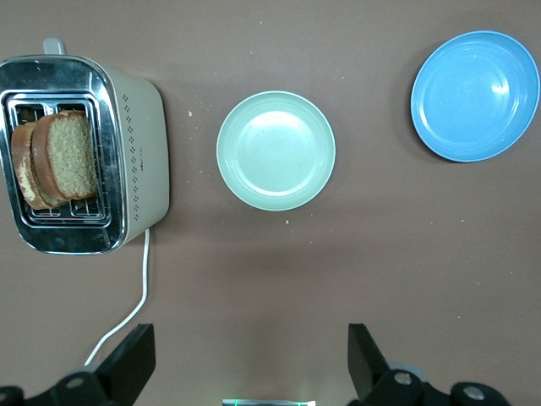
In terms of distance to the camera, between the point at x=249, y=335 and the point at x=38, y=197 the larger belongs to the point at x=249, y=335.
The camera sees the point at x=415, y=226 at a depth of 23.2 in.
Relative to the camera, the point at x=348, y=385 sits at a depth of 26.4 in.
The point at x=211, y=252 and the point at x=174, y=346 are 8.8 in apart.
The point at x=174, y=346 is at a depth of 26.3 in.
The distance between the lens and the point at x=436, y=342 is 25.1 in.
